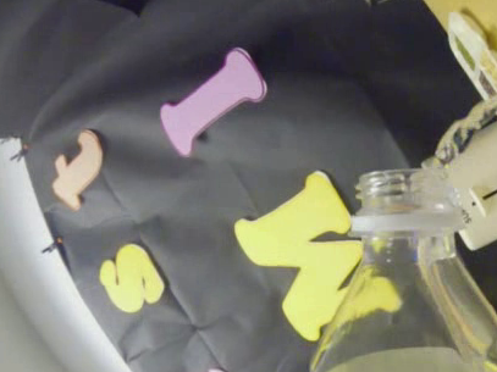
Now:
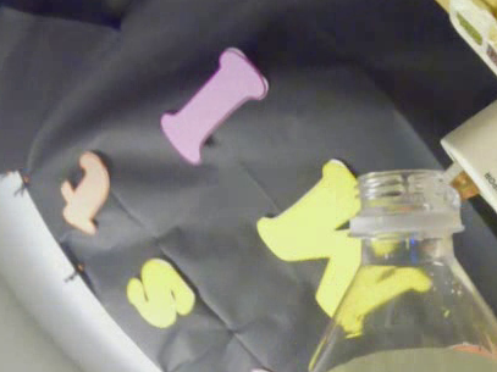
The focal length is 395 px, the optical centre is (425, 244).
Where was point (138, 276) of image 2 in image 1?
[113, 258]
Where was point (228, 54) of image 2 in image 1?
[235, 53]
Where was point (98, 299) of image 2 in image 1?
[71, 275]
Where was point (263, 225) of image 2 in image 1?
[240, 226]
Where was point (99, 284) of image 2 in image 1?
[74, 261]
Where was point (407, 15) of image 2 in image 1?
[410, 36]
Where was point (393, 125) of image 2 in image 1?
[381, 143]
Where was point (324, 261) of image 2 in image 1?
[294, 270]
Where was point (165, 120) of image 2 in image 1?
[164, 110]
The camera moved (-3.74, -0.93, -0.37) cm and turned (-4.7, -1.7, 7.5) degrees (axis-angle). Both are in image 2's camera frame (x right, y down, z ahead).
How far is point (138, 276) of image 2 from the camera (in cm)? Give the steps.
In image 1: (113, 258)
Lens distortion: too large to triangulate
Depth by eye ≈ 85.5 cm
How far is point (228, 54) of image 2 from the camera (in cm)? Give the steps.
In image 1: (235, 53)
Lens distortion: too large to triangulate
Depth by eye ≈ 67.8 cm
